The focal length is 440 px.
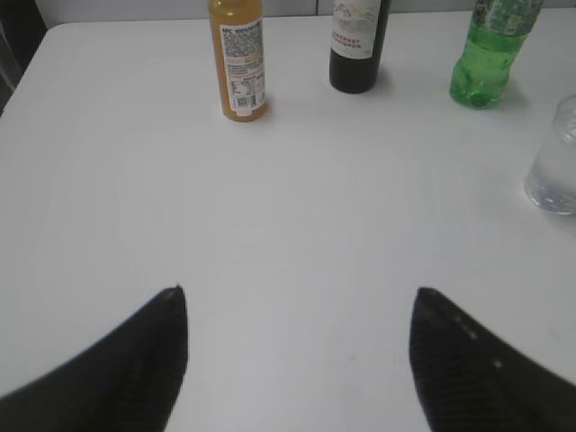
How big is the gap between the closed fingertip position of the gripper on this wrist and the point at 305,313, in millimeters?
229

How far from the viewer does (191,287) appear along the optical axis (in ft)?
1.173

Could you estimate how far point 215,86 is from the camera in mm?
530

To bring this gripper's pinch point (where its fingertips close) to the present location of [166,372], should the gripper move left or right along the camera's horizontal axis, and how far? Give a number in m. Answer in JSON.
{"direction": "left", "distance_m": 0.030}

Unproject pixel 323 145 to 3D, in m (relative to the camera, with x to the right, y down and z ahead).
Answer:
(0.037, -0.059, 0.466)

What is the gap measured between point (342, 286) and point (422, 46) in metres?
0.385

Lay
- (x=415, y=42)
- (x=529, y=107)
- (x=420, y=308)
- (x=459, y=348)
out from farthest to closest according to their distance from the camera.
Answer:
(x=415, y=42) > (x=529, y=107) > (x=420, y=308) > (x=459, y=348)

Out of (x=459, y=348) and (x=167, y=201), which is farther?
(x=167, y=201)

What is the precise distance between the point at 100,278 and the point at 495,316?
0.314m

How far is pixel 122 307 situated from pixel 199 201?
0.117m

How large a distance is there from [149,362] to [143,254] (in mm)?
300

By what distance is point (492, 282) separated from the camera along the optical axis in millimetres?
362

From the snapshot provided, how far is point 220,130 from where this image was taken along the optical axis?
1.572 feet

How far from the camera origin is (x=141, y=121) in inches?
19.18

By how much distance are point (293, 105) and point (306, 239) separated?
188mm

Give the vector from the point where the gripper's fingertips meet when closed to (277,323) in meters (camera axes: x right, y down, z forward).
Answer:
(-0.010, 0.061, 0.217)

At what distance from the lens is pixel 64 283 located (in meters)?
0.360

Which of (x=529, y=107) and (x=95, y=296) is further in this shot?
(x=529, y=107)

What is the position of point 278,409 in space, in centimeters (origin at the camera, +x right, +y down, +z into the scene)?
(-0.6, 14.0, 29.9)

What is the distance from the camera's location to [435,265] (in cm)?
37.2

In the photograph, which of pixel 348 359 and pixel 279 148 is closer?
pixel 348 359

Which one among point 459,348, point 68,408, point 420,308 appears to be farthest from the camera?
point 420,308

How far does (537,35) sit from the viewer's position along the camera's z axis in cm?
61.2

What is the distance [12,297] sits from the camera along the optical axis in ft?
1.156

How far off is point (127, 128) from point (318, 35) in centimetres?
29.0

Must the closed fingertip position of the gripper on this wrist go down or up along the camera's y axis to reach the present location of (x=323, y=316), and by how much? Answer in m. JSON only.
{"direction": "down", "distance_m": 0.057}

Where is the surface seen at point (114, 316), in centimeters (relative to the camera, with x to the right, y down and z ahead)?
(-13.3, 8.8, 34.2)
